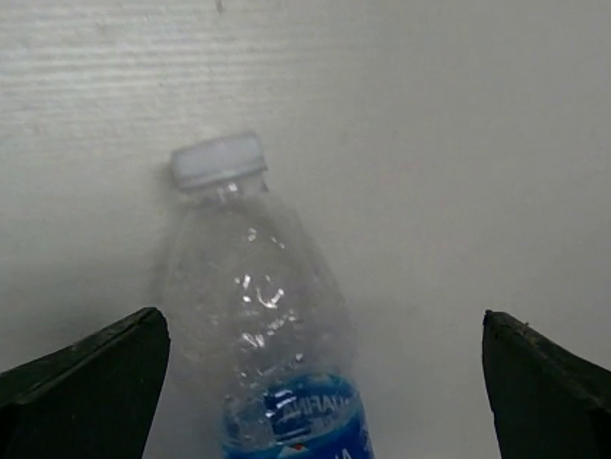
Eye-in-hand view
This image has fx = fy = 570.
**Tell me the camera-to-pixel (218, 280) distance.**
~234 millimeters.

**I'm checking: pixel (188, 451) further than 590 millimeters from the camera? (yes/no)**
No.

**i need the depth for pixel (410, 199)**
~260 millimeters.

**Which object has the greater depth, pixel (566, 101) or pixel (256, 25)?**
Pixel (566, 101).

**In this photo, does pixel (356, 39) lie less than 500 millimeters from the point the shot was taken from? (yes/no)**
Yes.

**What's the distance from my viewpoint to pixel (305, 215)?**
~246 millimeters.

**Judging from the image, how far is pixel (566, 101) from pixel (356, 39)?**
~118 millimeters.

